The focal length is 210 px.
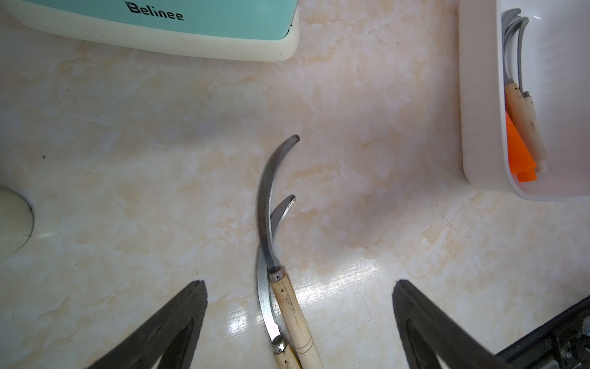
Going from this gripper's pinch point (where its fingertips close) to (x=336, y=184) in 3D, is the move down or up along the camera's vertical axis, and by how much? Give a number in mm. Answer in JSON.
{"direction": "up", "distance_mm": 40}

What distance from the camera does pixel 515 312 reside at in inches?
14.13

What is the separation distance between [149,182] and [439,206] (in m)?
0.402

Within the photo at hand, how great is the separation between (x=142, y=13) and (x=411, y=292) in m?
0.277

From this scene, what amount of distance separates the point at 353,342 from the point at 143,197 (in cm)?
30.8

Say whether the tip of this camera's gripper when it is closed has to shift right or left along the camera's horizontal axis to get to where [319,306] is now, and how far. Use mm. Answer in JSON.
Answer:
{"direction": "right", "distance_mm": 28}

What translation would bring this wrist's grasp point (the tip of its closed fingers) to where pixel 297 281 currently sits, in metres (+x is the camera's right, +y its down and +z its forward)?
(0.001, 0.074, 0.166)

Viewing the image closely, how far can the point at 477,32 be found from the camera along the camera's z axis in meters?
0.310

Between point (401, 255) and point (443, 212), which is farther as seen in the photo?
point (443, 212)

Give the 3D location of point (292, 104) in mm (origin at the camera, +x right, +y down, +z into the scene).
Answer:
(-6, -89, 272)

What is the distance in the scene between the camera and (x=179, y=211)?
0.758 ft

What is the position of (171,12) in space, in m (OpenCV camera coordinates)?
(-0.112, -0.137, 0.184)

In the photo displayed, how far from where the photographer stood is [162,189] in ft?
0.748

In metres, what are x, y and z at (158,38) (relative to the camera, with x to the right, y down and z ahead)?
(-0.141, -0.130, 0.209)

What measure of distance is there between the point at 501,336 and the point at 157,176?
22.43 inches

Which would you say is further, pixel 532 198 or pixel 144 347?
pixel 532 198

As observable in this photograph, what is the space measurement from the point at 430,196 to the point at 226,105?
0.324 m

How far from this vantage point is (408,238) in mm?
308

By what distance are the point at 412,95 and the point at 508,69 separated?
226 mm

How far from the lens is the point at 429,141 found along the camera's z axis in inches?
12.93

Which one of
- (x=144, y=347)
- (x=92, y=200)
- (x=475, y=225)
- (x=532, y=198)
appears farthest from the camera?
(x=475, y=225)

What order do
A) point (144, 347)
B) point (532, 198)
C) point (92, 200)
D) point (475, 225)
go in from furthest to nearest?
point (475, 225)
point (532, 198)
point (92, 200)
point (144, 347)

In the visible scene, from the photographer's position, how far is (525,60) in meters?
0.396

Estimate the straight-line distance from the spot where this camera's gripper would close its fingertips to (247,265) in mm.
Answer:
170

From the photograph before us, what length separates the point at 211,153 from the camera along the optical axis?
0.243 meters

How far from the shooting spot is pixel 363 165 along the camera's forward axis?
0.295 metres

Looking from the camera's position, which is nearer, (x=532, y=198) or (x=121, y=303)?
(x=121, y=303)
